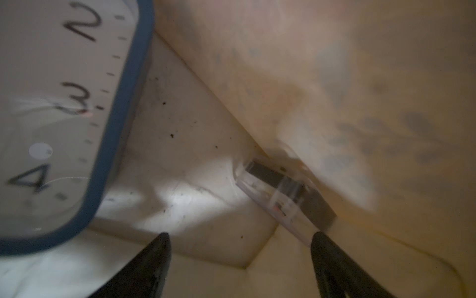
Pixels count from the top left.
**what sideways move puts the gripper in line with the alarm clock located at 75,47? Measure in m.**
About 0.061 meters left.

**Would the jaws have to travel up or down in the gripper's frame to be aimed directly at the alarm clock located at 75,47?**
Move up.

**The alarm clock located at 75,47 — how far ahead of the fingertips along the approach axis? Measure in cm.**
0.8 centimeters ahead.

